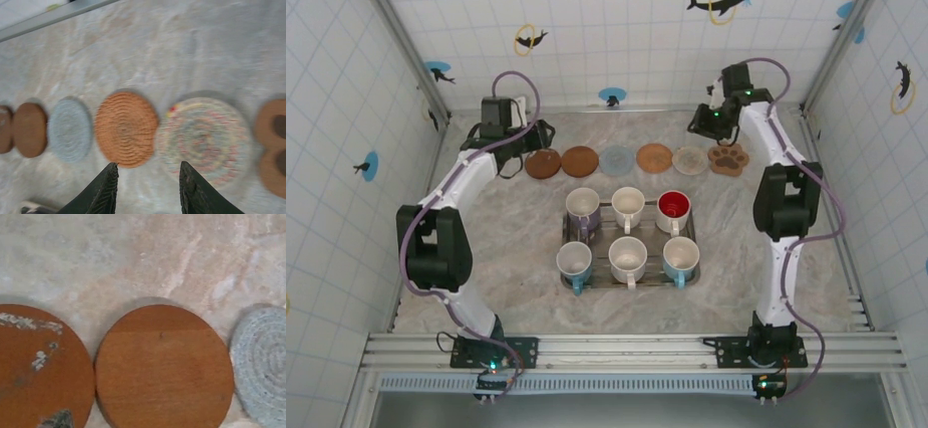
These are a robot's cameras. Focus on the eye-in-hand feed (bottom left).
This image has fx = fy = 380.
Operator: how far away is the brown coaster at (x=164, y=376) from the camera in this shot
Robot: 11.1 inches
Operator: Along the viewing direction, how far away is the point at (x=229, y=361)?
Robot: 11.9 inches
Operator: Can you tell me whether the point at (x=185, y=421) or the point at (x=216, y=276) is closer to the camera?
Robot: the point at (x=185, y=421)
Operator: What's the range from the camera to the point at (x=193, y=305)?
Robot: 12.7 inches
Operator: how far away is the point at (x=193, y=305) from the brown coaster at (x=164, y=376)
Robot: 2.8 inches
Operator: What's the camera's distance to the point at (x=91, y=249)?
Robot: 12.2 inches
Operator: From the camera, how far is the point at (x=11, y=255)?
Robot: 11.4 inches
